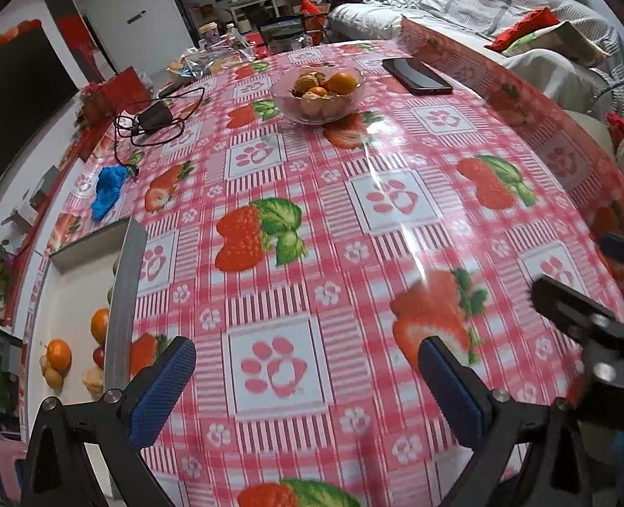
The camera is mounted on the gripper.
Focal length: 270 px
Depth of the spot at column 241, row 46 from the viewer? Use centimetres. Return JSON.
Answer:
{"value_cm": 75.0}
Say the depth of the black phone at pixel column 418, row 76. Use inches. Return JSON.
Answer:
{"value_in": 13.5}
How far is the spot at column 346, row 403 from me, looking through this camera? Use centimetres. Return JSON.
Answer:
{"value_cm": 15.0}
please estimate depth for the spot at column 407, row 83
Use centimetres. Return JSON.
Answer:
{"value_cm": 33.5}
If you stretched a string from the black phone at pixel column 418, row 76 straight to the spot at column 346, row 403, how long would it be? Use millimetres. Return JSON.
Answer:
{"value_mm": 465}
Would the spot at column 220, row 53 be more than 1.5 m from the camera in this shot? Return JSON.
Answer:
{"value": false}
